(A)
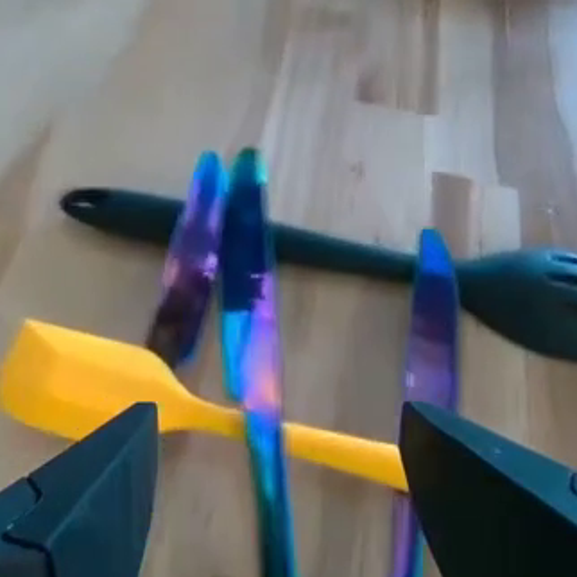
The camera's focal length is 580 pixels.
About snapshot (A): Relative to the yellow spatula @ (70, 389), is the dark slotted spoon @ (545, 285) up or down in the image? up
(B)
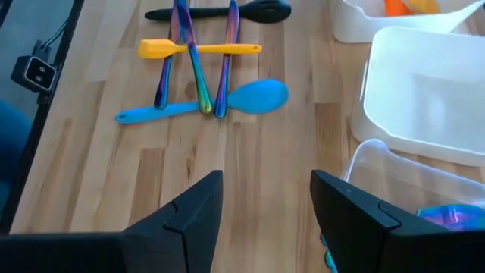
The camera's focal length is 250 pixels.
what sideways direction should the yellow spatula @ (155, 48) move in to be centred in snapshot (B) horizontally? right
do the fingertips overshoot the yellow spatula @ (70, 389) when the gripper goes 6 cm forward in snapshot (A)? no
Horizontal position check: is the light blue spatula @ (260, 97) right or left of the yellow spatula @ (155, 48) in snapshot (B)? right
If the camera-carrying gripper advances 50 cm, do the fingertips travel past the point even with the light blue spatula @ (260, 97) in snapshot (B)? yes
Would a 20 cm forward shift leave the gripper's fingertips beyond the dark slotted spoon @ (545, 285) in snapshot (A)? yes
